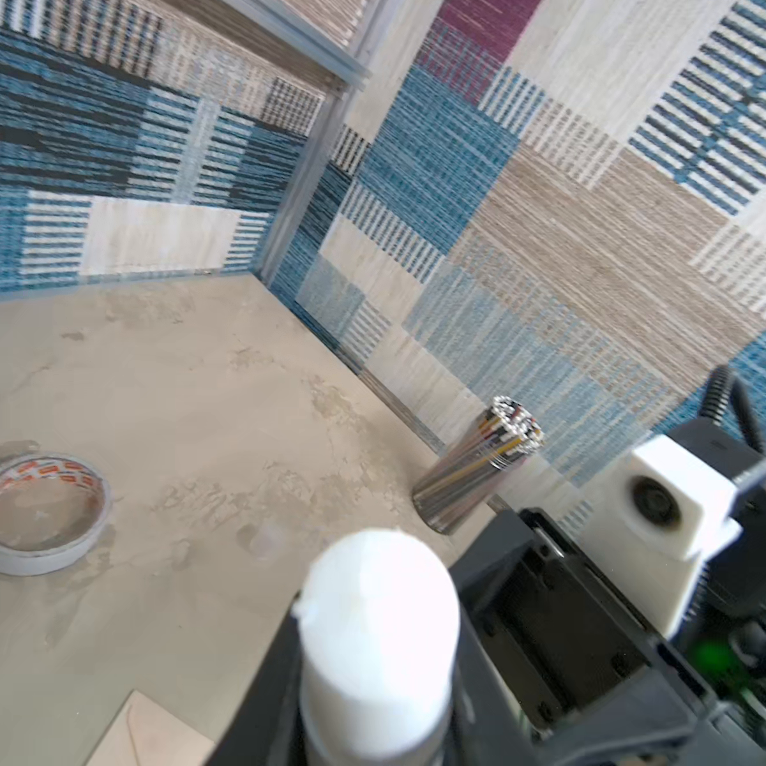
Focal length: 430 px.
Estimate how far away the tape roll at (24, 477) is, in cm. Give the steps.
Physical size ≈ 9.4 cm
Edge pixels: (37, 454), (37, 574)
Apparent size = 574 - 454 = 120 px
Distance = focal length · physical size / apparent size = 430 · 9.4 / 120 = 33.7 cm
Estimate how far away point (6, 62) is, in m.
0.392
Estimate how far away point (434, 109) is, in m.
0.675
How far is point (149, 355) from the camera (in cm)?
54.3
